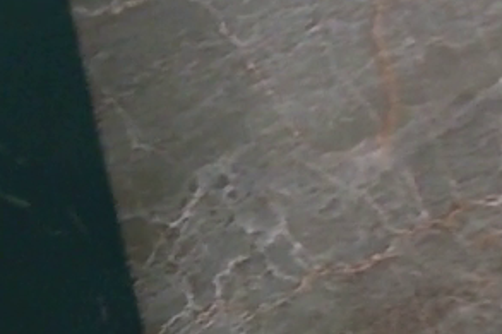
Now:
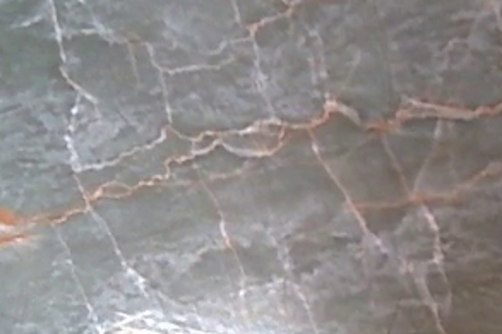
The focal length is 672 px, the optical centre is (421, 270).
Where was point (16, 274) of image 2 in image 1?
out of view
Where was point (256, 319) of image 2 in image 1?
out of view
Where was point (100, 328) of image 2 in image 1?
out of view
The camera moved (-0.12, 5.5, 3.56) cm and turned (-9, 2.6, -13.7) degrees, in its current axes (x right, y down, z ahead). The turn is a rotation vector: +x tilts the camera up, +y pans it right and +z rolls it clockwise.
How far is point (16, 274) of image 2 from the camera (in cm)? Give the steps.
Match in image 1: out of view, so can't triangulate
Depth by eye ≈ 9.9 cm
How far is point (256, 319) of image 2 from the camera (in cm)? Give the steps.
Match in image 1: out of view, so can't triangulate
Depth by eye ≈ 9.6 cm
